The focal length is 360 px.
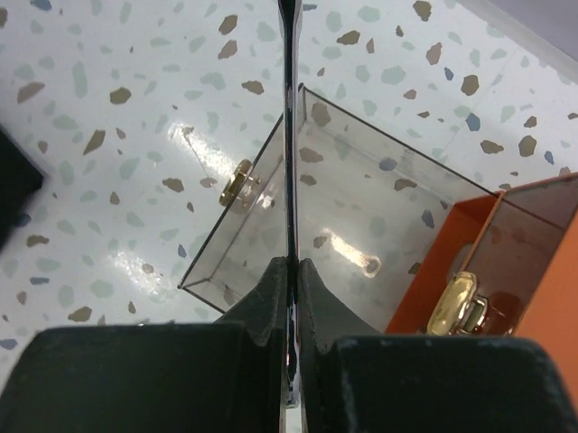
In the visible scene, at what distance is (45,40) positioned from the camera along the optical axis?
0.308 m

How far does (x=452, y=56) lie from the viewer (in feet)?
0.995

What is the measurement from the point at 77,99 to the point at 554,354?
0.375 meters

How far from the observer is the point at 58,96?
30.5 cm

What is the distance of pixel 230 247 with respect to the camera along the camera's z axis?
29.7 cm

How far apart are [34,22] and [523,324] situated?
1.389ft

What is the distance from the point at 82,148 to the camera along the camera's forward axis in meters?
0.303

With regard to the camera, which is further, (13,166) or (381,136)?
(13,166)

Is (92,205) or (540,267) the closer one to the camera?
(540,267)

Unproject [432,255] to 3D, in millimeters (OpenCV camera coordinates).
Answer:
(111, 28, 291)

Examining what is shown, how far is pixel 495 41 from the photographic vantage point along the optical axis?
30.3 centimetres

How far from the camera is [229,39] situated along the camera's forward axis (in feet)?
1.004

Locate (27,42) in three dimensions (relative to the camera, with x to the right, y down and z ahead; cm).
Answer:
(-23.5, -15.7, 30.8)

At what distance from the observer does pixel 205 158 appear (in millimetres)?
301

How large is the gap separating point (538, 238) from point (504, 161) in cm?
15.8

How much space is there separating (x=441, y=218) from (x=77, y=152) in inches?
12.40

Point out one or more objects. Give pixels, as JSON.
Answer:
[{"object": "spanner", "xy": [287, 117]}]
